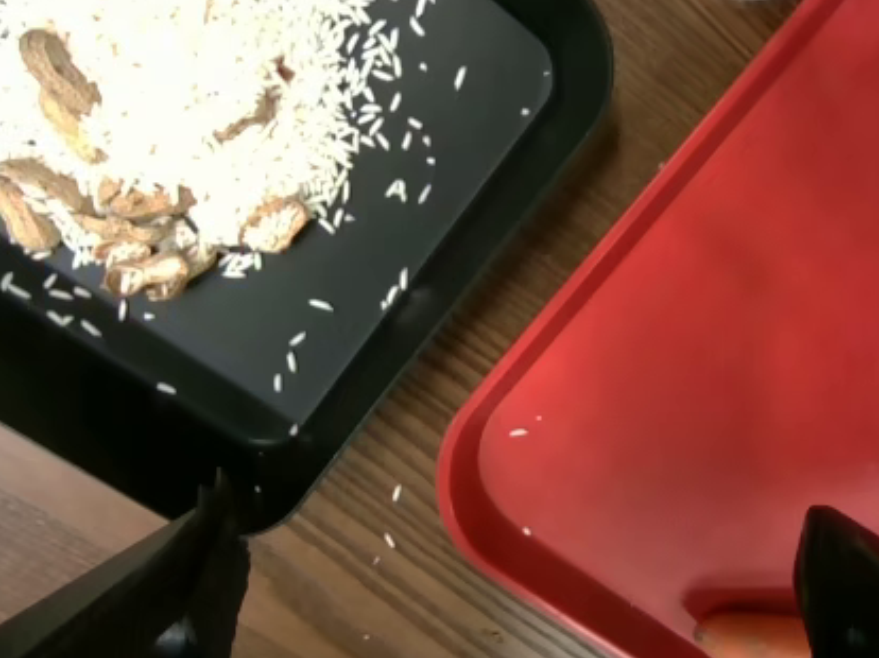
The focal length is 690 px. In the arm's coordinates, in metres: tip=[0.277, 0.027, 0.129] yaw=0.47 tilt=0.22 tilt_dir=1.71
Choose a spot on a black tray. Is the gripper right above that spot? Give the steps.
Black tray: pixel (60, 383)
Where the gripper would land: (488, 298)
Error right in the image ≈ -0.132 m
Error up in the image ≈ -0.021 m
Image right, in the arm's axes = (cos(yaw), sin(yaw)) = (cos(0.47), sin(0.47)) = (0.892, 0.453)
Image up, in the arm's axes = (-sin(yaw), cos(yaw)) = (-0.453, 0.892)
Move = error right · image right + error up · image up = -0.132 · (0.892, 0.453) + (-0.021) · (-0.453, 0.892) = (-0.108, -0.079) m
Goal = tip + move = (0.277, 0.027) + (-0.108, -0.079) = (0.169, -0.052) m
Length of the move = √((-0.108)² + (-0.079)²) = 0.134 m
Lined up (within 0.02 m)? 0.134 ≥ 0.02, so no
